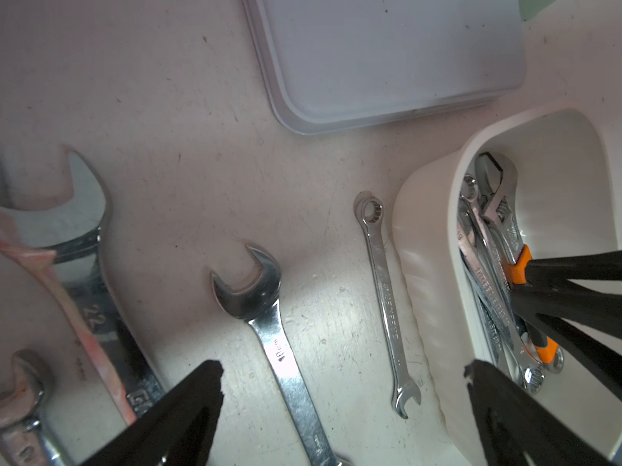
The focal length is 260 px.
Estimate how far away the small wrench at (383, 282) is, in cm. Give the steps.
Actual size ≈ 14.0 cm
Endpoints: (367, 197), (406, 401)
Apparent size = √((406 − 367)² + (401 − 197)²) = 208 px
Distance = focal length × actual size ÷ apparent size = 260 × 14.0 ÷ 208 = 17.5 cm
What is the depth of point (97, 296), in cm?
11.5
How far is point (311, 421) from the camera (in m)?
0.16
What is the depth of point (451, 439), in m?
0.20
